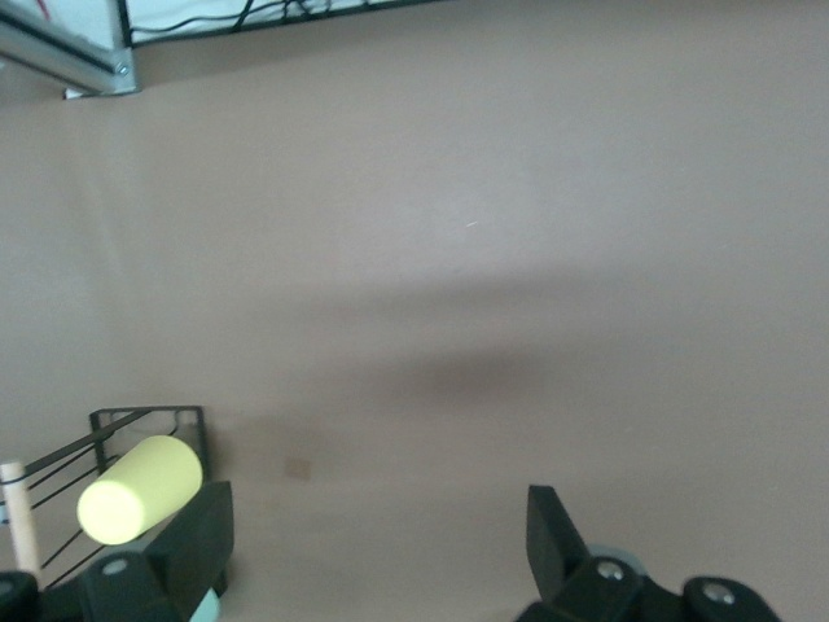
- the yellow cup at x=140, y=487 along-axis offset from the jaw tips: 25.7 centimeters.
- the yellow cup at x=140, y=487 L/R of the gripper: Left.
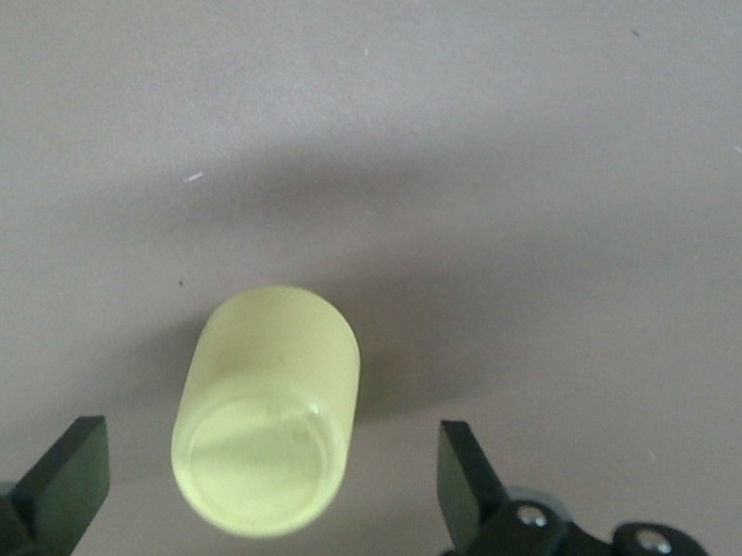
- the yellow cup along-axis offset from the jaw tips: 0.8 centimeters.
